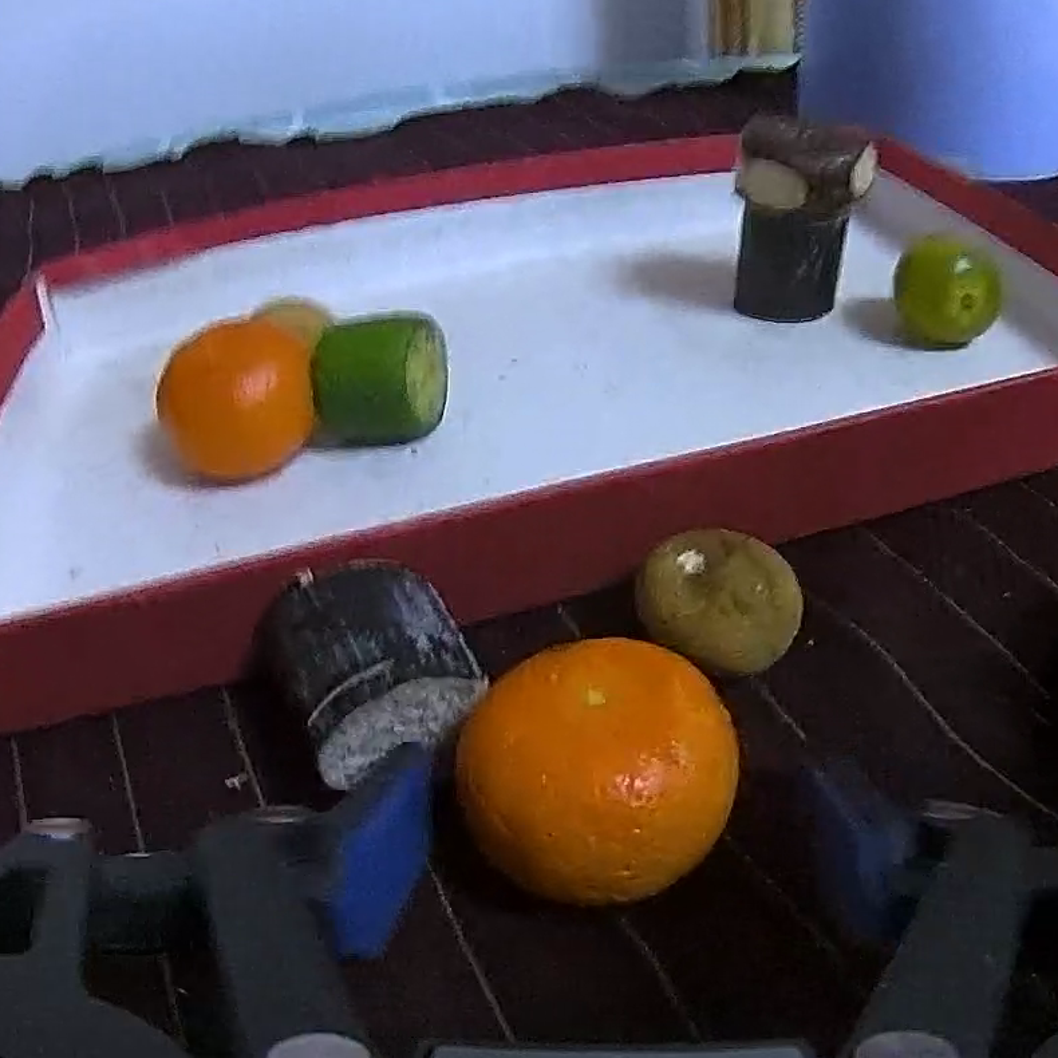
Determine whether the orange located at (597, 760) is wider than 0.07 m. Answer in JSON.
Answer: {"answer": false}
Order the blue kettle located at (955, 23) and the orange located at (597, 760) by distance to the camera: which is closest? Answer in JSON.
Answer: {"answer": "orange"}
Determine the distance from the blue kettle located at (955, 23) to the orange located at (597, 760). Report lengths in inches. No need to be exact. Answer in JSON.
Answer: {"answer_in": 16}
